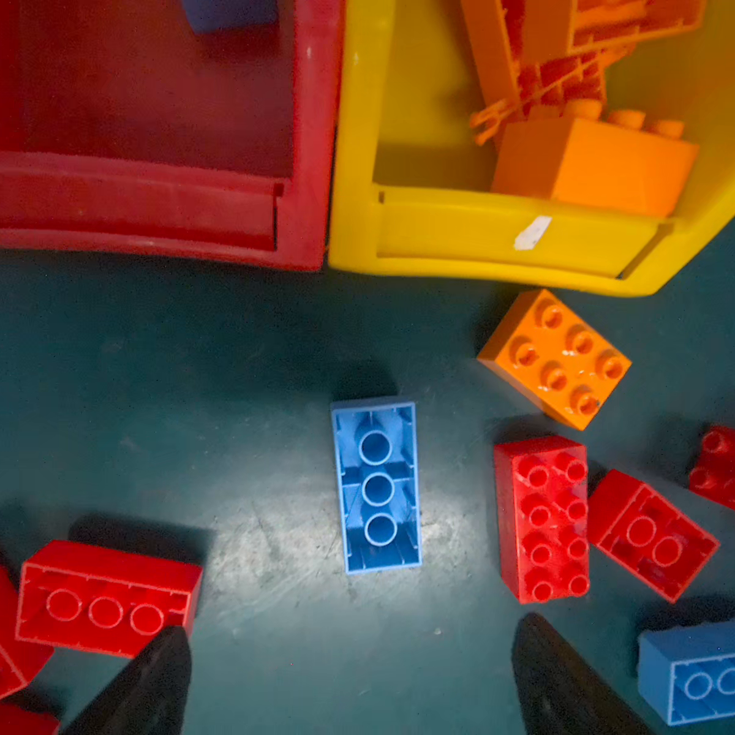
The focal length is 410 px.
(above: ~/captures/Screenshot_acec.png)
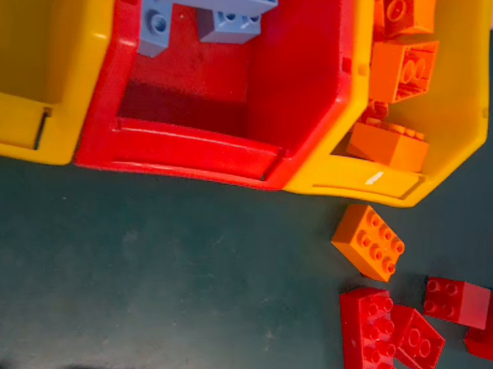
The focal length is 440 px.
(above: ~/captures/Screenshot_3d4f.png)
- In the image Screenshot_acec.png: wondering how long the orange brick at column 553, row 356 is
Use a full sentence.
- The span of the orange brick at column 553, row 356 along its longest direction is 0.053 meters.
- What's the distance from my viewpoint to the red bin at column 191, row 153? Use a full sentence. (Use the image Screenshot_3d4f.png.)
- The camera sees the red bin at column 191, row 153 at a depth of 0.219 meters.
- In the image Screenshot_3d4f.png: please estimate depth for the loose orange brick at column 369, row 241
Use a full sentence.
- The loose orange brick at column 369, row 241 appears at a camera distance of 0.306 meters.
